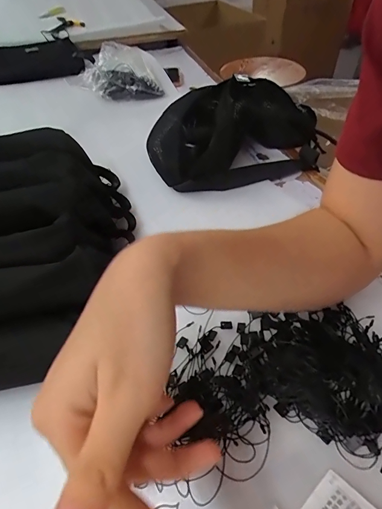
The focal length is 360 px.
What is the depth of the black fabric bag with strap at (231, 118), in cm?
47.7
